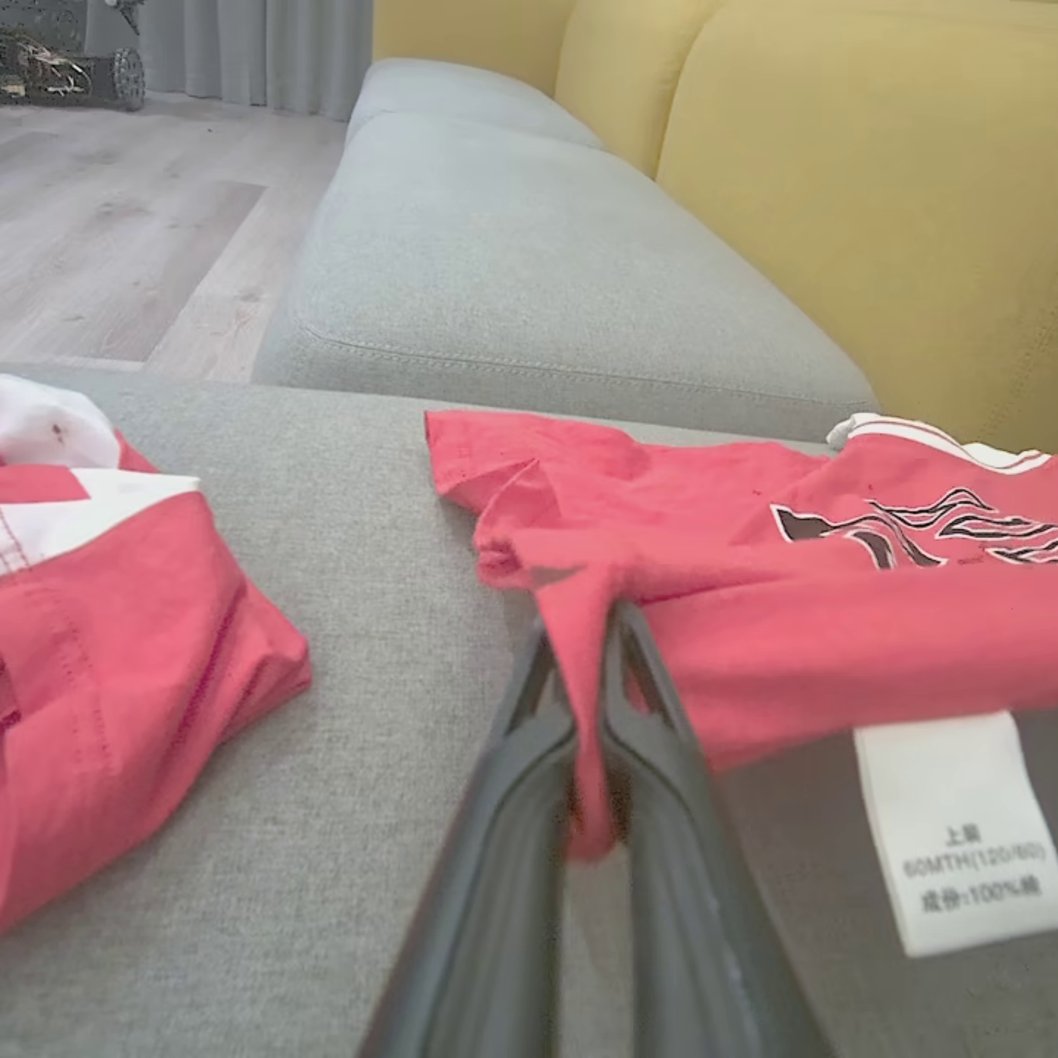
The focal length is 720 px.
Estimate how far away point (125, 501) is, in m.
0.208
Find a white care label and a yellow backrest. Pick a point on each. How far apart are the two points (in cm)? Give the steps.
White care label: pixel (955, 817), depth: about 10.6 cm
Yellow backrest: pixel (1052, 193), depth: about 56.5 cm
Difference across the image: about 46.4 cm
Depth difference = 56.5 - 10.6 = 45.9 cm
Total distance = sqrt(difference across the image^2 + depth difference^2) = sqrt(46.4^2 + 45.9^2) = 65.3 cm
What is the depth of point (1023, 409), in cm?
62.5
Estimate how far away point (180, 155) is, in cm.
215.5
